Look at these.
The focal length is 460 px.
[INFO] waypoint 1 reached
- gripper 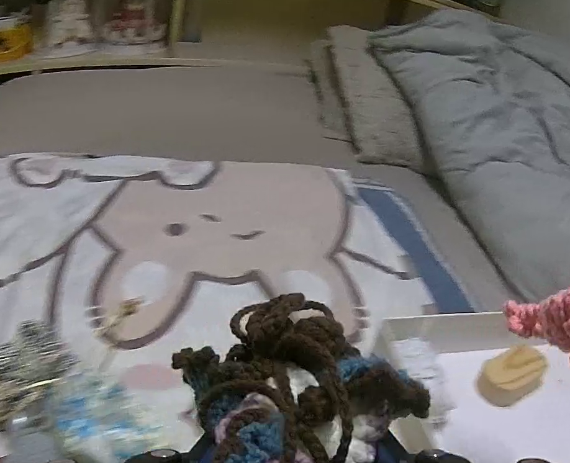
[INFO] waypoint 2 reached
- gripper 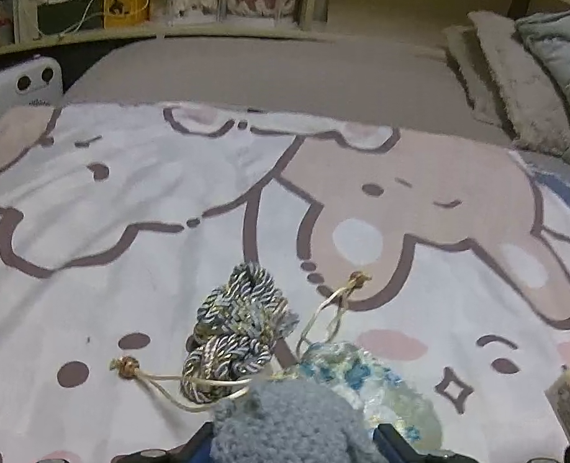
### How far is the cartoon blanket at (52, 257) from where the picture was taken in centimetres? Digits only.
32.5

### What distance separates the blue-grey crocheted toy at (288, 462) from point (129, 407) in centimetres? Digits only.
15.9

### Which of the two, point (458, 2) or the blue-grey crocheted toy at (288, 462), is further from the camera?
point (458, 2)

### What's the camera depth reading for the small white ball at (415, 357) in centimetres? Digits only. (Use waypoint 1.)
36.1

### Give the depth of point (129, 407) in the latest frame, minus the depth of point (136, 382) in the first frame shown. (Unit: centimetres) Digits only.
-10.8

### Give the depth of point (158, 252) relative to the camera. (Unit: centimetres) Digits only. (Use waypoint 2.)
34.8

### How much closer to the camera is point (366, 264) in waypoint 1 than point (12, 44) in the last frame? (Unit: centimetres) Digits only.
43.6

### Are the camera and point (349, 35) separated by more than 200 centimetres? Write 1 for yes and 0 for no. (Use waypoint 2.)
0

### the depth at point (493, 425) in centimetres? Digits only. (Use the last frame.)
24.9

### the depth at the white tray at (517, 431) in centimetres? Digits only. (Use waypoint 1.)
35.1

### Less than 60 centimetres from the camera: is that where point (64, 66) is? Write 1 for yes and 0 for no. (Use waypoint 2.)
0

